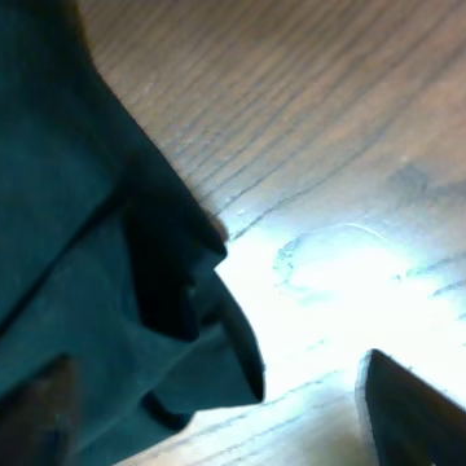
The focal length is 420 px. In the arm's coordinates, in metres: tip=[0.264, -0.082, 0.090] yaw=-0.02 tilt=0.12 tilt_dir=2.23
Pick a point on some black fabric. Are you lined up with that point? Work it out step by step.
Black fabric: at (14, 245)
Spot straight below the gripper: (234, 232)
Gap right in the picture: about -0.106 m
Gap up in the picture: about -0.009 m
Picture right, in the arm's axes = (cos(yaw), sin(yaw)) = (cos(-0.02), sin(-0.02)) = (1.000, -0.020)
Picture up, in the arm's axes = (-sin(yaw), cos(yaw)) = (0.020, 1.000)
Move = gap right * picture right + gap up * picture up = -0.106 * (1.000, -0.020) + (-0.009) * (0.020, 1.000) = (-0.106, -0.007) m
Target = tip + move = (0.264, -0.082) + (-0.106, -0.007) = (0.158, -0.089) m
Length of the move = sqrt((-0.106)^2 + (-0.007)^2) = 0.106 m
Lined up (within 0.02 m)? 0.106 >= 0.02, so no
